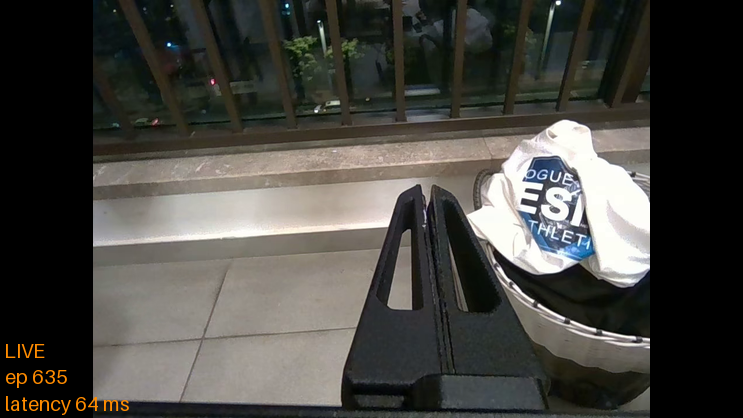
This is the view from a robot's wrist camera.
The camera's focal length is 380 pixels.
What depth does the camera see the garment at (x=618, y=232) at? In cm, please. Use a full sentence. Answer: The camera sees the garment at (x=618, y=232) at a depth of 47.8 cm.
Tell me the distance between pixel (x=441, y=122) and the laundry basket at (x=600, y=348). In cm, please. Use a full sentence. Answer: The direct distance between pixel (x=441, y=122) and the laundry basket at (x=600, y=348) works out to 58.5 cm.
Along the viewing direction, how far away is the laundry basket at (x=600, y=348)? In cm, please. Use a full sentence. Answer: Measured from the camera, the laundry basket at (x=600, y=348) is 46.2 cm away.
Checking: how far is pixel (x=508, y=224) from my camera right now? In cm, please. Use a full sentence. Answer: Seen from the camera, pixel (x=508, y=224) lies at a depth of 54.4 cm.
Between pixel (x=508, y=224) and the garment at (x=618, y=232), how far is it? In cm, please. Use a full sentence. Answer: As the crow flies, the garment at (x=618, y=232) to pixel (x=508, y=224) is 14.1 cm.
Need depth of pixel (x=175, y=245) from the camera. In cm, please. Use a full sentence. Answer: In camera coordinates, pixel (x=175, y=245) has a depth of 103.4 cm.
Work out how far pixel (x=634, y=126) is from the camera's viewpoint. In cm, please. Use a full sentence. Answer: Pixel (x=634, y=126) is at a depth of 88.5 cm.
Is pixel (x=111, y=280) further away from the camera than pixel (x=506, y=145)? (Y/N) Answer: Y
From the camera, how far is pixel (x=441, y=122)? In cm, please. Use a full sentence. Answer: The camera is separated from pixel (x=441, y=122) by 88.4 cm.
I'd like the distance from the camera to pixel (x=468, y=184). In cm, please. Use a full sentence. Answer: In camera coordinates, pixel (x=468, y=184) has a depth of 91.2 cm.
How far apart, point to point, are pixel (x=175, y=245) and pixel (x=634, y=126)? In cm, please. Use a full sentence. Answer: From pixel (x=175, y=245) to pixel (x=634, y=126) it is 121.9 cm.
